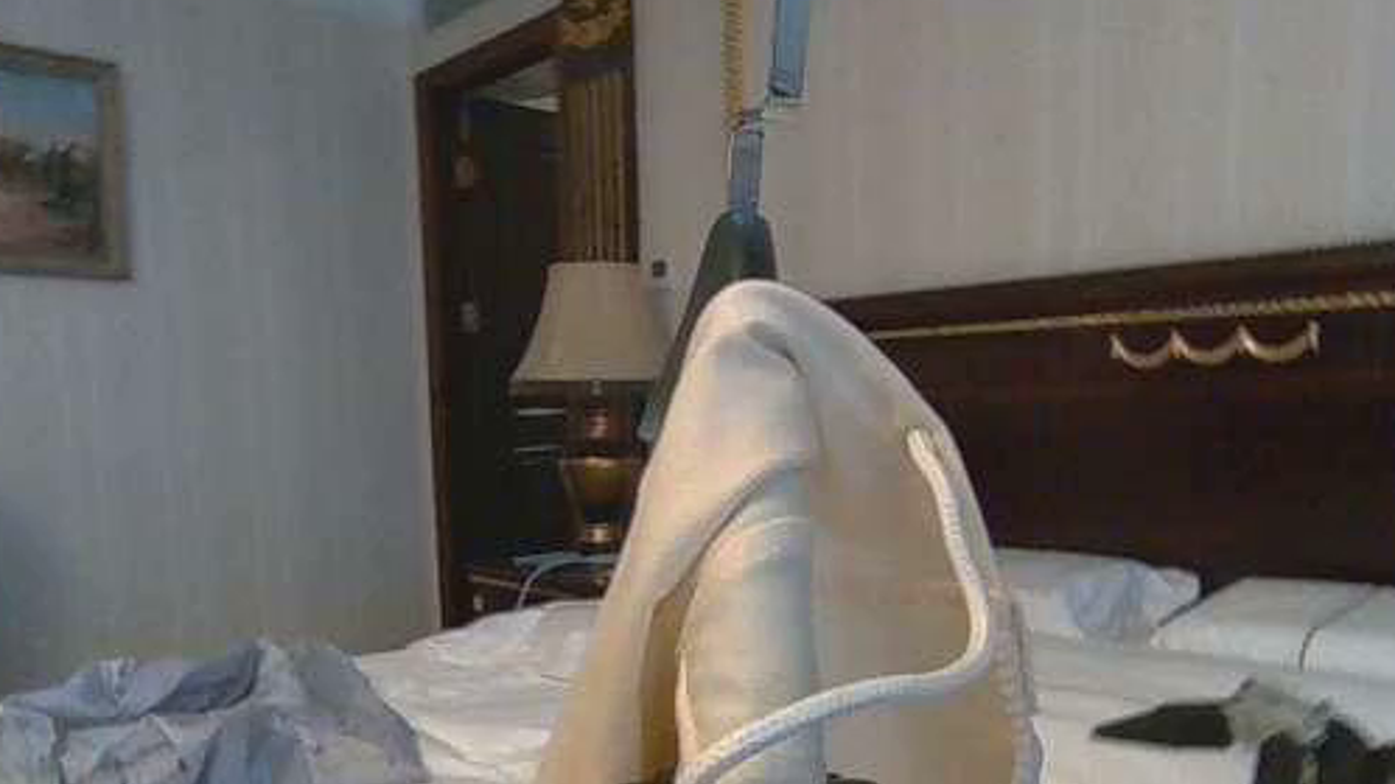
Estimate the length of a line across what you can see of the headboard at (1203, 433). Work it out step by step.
Actual span ≈ 52.5 cm
Endpoints: (1203, 264), (1203, 575)
Span in the image = 575 - 264 = 311 px
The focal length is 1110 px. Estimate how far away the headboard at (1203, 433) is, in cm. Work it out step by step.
Distance = focal length * actual span / span in the image = 1110 * 52.5 / 311 = 187.4 cm
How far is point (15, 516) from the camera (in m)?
3.074
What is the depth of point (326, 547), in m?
3.680
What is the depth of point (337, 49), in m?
3.555
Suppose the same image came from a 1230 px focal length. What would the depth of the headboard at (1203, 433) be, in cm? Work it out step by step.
Distance = focal length * actual span / span in the image = 1230 * 52.5 / 311 = 207.6 cm
